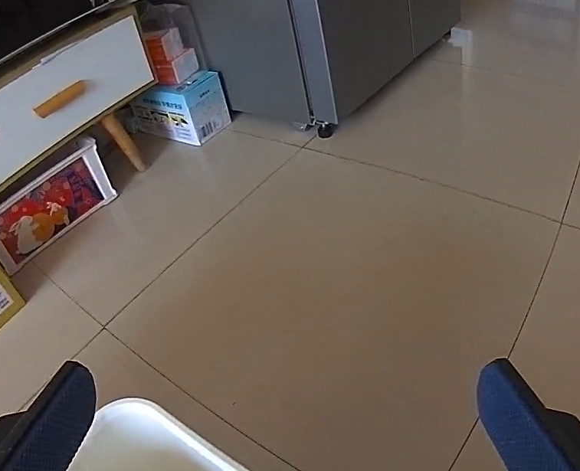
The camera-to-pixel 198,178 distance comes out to 1077 mm.
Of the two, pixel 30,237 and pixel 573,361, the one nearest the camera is pixel 573,361.
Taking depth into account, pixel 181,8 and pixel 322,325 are 837 mm apart.
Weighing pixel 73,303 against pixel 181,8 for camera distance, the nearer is pixel 73,303.
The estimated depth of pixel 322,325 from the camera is 710 mm.
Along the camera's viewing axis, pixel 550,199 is 809 mm out.
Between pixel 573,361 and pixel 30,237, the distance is 1071 mm.
